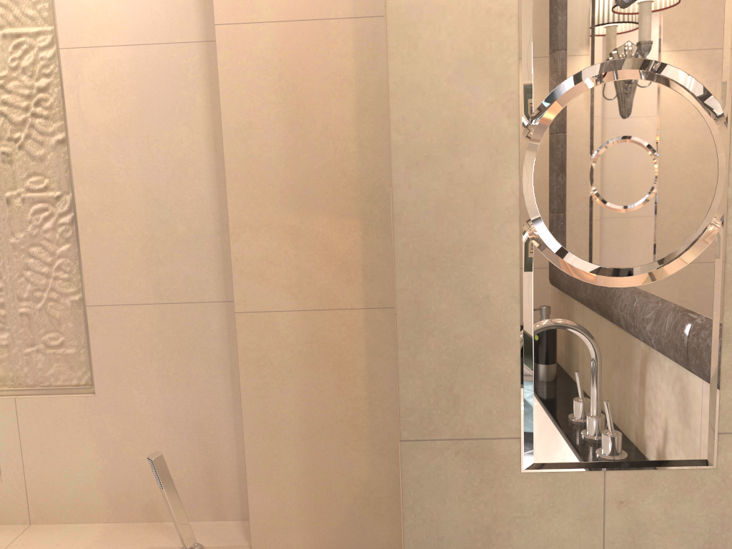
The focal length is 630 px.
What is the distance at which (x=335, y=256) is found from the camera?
56.8 inches

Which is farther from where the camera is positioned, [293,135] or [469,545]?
[293,135]

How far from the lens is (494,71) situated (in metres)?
0.64

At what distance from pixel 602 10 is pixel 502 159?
0.57ft

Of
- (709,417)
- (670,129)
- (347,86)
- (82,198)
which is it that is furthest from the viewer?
(82,198)

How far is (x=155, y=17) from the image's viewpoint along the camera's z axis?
5.01ft

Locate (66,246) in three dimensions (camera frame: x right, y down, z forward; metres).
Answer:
(-0.78, -0.07, 1.64)

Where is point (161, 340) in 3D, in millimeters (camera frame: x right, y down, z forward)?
(-529, 171, 1642)

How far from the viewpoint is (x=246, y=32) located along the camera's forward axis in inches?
54.3

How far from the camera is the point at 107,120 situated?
61.7 inches

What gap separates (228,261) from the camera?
63.3 inches

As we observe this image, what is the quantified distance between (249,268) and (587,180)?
0.95 metres

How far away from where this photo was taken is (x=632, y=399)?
26.9 inches

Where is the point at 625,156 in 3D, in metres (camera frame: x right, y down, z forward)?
(0.26, -0.12, 0.65)

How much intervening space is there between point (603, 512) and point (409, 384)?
0.26 m

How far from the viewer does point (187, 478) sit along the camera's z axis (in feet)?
5.56

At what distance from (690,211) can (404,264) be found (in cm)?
30

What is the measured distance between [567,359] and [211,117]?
3.82 feet

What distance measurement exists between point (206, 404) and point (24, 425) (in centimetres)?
50

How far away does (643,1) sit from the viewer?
2.05 ft

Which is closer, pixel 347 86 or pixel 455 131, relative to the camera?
pixel 455 131

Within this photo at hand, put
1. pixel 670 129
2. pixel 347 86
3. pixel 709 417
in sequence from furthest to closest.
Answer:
pixel 347 86, pixel 709 417, pixel 670 129

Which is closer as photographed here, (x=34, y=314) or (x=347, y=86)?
(x=347, y=86)
